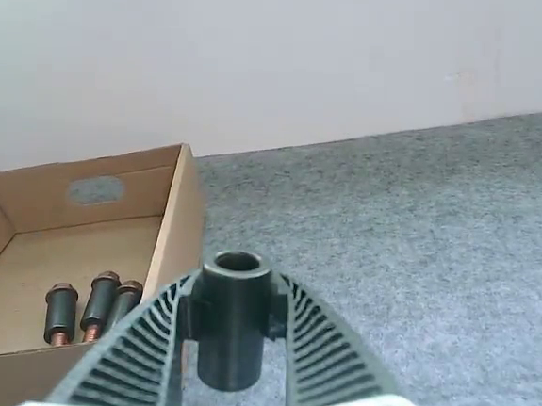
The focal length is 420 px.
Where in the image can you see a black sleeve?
[233, 320]

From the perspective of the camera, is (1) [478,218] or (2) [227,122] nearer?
(1) [478,218]

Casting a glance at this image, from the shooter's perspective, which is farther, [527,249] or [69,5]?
[69,5]

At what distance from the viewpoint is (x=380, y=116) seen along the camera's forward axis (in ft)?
1.472

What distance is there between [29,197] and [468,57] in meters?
0.430

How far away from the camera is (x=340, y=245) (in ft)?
1.082

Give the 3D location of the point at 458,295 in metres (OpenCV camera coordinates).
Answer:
(0.121, 0.060, 0.270)

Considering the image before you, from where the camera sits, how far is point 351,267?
30.8 cm

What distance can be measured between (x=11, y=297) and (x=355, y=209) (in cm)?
28.8

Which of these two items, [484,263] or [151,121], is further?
[151,121]

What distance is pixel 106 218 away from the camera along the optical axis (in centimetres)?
39.8

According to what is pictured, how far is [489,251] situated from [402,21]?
0.227m

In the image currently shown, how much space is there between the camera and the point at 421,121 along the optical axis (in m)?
0.451

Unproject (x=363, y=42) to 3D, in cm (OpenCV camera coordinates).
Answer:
(8.8, -15.3, 40.7)

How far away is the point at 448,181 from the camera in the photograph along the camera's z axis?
0.377 meters

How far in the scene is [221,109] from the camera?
17.64 inches

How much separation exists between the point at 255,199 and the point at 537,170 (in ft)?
0.833

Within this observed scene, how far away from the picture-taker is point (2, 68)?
42.6 cm
